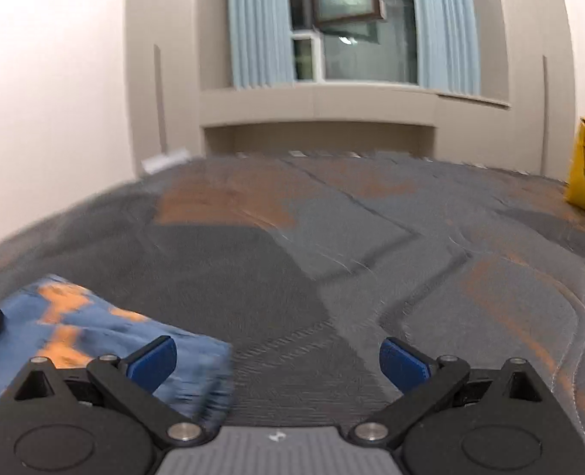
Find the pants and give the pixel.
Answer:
(73, 329)

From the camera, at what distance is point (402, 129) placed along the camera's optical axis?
1.96 metres

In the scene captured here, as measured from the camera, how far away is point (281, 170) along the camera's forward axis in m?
0.92

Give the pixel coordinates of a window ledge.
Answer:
(318, 98)

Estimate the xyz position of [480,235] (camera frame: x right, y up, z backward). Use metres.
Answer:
(0.287, 0.009, -0.426)

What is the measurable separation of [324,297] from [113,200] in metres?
0.66

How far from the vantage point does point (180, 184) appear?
804 millimetres

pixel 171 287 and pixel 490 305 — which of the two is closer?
pixel 490 305

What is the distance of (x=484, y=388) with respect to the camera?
73 millimetres

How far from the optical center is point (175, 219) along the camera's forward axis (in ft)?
1.72

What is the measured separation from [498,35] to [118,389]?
87.93 inches

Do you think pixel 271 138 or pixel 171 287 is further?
pixel 271 138

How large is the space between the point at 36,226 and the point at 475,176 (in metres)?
1.24

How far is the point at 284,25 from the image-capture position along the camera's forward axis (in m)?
1.88

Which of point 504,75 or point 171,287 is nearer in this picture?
point 171,287

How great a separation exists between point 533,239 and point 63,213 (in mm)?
989

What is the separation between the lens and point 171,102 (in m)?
1.78

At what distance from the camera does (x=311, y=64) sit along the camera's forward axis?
7.107ft

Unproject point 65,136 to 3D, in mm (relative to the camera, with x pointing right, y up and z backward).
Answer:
(-1238, 588, -1369)
